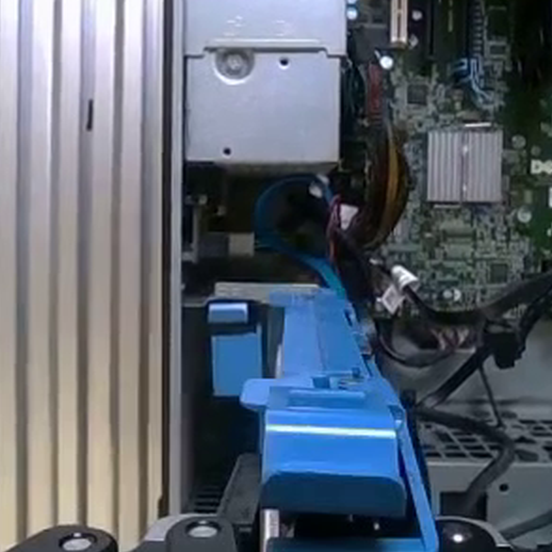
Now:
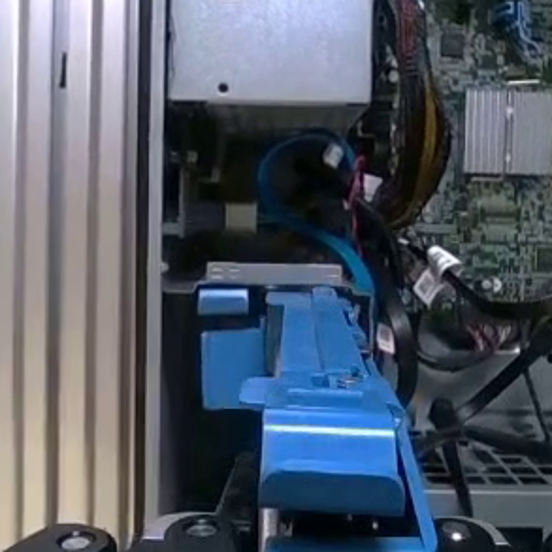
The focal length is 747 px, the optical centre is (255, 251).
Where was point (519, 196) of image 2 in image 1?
[474, 220]
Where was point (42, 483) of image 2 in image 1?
[74, 464]
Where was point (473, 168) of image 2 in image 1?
[435, 197]
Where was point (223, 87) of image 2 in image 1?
[227, 151]
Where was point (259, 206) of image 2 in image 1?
[255, 234]
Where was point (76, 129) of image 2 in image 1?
[101, 164]
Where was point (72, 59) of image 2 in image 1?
[97, 106]
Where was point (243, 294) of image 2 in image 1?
[243, 307]
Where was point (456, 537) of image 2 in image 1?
on the gripper
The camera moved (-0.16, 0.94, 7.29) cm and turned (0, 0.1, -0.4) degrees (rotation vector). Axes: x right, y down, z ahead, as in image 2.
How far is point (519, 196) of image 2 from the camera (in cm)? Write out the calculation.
Same point in image 1: (474, 220)
Lens distortion: small
Without the rotation = (474, 220) rotated by (0, -0.1, 0.4) degrees = (473, 222)
Shift in x = 473 - 519 = -46 px
Pixels from centre = 473 - 255 = 218 px
Depth = (focal length * move right - pixels from centre * move ahead) / shift = (747 * (-0.16) - 218 * 7.29) / (-46) = (-119.52 - 1589.22) / (-46) = -1708.74 / (-46) = 37.1 cm
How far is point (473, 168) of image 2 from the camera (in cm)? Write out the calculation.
Same point in image 1: (435, 197)
Lens distortion: small
Without the rotation = (435, 197) rotated by (0, -0.1, 0.4) degrees = (434, 198)
Shift in x = 434 - 473 = -39 px
Pixels from centre = 434 - 255 = 179 px
Depth = (focal length * move right - pixels from centre * move ahead) / shift = (747 * (-0.16) - 179 * 7.29) / (-39) = (-119.52 - 1304.91) / (-39) = -1424.43 / (-39) = 36.5 cm
